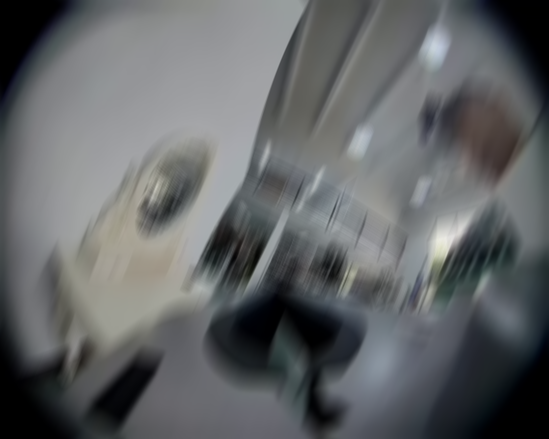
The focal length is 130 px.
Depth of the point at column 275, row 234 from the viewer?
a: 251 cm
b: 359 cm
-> b
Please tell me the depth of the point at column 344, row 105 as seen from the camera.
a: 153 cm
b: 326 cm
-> b
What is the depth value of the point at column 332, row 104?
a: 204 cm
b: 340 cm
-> b
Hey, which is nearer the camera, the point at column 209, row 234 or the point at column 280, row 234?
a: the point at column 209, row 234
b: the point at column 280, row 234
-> a
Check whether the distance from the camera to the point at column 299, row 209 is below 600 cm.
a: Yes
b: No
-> a
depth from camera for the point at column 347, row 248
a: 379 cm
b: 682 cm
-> a
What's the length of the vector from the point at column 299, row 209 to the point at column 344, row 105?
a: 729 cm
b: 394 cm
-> b
